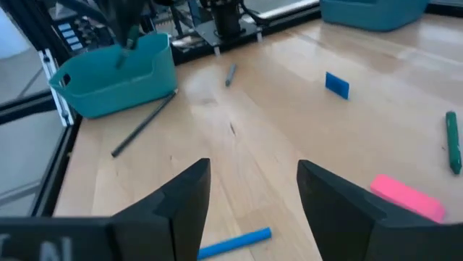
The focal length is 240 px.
Because of the red eraser, which side of the frame is the risky lane, right or left? Answer: right
If someone looks at a mirrored copy of this photo, which side, left or right, should they search for the teal bin @ column 95, row 98? Answer: right
